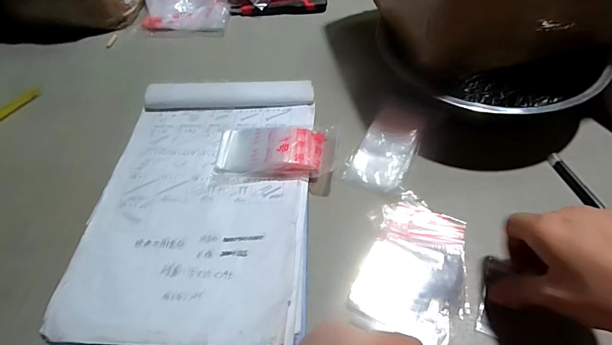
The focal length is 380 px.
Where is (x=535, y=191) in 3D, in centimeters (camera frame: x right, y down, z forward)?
(23.7, 1.9, 39.0)

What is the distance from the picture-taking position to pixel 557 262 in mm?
254

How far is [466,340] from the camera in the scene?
31.2 cm

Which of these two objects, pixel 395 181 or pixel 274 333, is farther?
pixel 395 181

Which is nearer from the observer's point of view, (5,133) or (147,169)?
(147,169)

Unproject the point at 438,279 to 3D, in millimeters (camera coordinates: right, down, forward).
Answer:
(116, 93, 336)

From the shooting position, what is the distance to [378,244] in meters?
0.357

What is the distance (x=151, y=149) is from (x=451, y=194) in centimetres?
34.1

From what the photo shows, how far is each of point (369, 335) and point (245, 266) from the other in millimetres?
150

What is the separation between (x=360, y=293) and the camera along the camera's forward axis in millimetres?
338

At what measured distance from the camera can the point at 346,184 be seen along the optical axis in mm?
406

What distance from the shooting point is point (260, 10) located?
0.597 m

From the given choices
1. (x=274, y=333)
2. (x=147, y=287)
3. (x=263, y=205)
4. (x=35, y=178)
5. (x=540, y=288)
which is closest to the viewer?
(x=540, y=288)

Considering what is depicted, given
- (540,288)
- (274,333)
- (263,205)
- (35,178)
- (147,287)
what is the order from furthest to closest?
(35,178) → (263,205) → (147,287) → (274,333) → (540,288)

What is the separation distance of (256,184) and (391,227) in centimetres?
14.6

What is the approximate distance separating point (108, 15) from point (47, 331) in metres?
0.465

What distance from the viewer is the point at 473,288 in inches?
13.09

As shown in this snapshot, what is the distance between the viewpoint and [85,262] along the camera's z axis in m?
0.362

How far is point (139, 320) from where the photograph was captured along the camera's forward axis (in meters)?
0.329

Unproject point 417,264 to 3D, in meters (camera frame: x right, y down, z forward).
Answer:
(0.100, 0.082, 0.344)

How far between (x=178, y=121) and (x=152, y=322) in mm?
235

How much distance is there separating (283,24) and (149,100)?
0.787 ft
